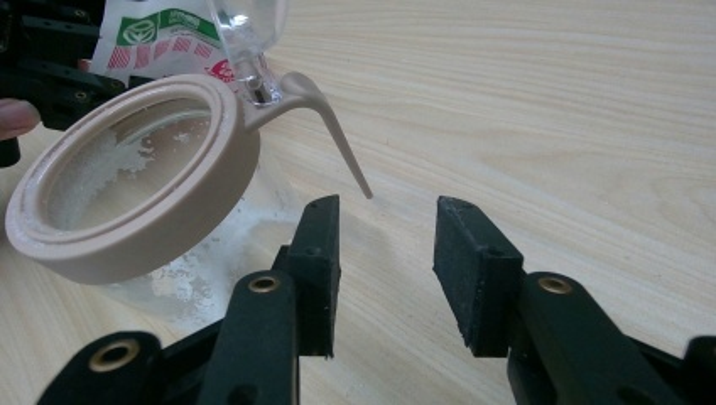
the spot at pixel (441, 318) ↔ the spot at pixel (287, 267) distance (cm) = 9.7
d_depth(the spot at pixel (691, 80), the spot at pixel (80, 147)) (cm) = 5.9
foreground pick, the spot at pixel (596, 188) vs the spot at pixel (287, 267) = spot at pixel (287, 267)
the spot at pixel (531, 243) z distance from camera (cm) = 16.1
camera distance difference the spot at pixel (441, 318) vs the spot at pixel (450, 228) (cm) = 6.0
